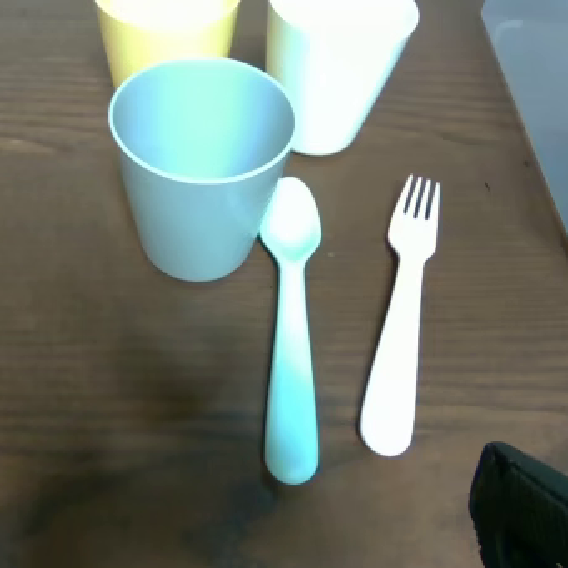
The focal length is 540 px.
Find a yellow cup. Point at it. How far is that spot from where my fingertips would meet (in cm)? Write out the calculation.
Where the fingertips would meet: pixel (201, 472), depth ≈ 9.5 cm
Yellow cup: pixel (175, 5), depth ≈ 30.2 cm
Ahead = object depth - fingertip depth = 30.2 - 9.5 = 20.7 cm
Right of the fingertips ≈ -1.7 cm
Down from the fingertips ≈ -18.8 cm
Straight-line distance = √(ahead² + right² + down²) = √(20.7² + (-1.7)² + (-18.8)²) = 28.0 cm
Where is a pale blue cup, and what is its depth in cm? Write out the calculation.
Location: (200, 119)
Opposite edges: (186, 58), (238, 265)
Apparent span = √((238 - 186)² + (265 - 58)²) = 213 px
Physical span ≈ 9.7 cm
Distance = focal length × physical span / apparent span = 540 × 9.7 / 213 = 24.6 cm
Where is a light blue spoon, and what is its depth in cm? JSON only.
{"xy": [290, 230], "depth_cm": 28.1}
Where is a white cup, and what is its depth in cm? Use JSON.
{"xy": [342, 27], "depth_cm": 25.3}
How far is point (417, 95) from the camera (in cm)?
36.7
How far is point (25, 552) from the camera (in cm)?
20.0
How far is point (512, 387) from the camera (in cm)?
24.9
